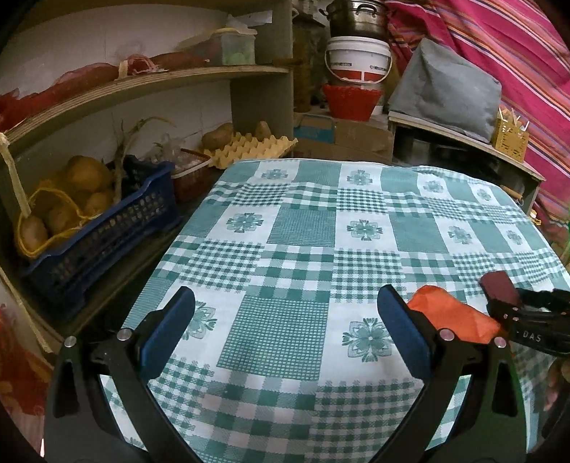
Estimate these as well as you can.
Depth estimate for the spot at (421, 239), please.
The camera is 25.4 centimetres from the spot at (421, 239).

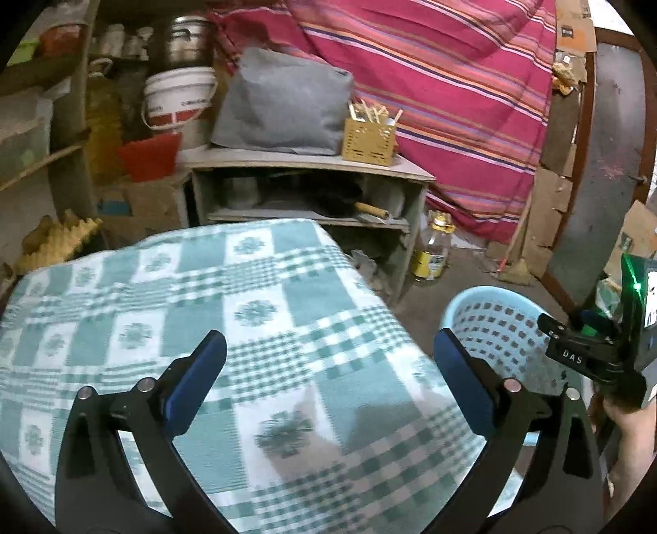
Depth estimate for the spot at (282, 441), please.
The camera is 16.7 centimetres from the spot at (282, 441).

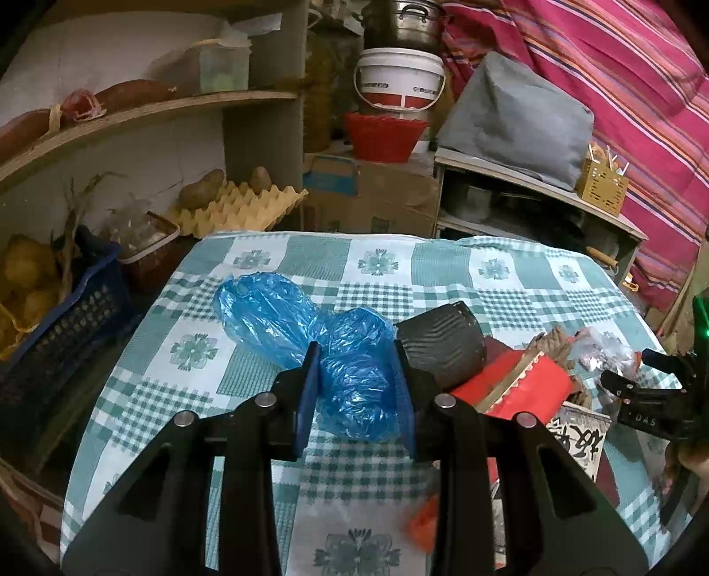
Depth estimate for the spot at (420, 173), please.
The camera is 59.3 centimetres from the spot at (420, 173).

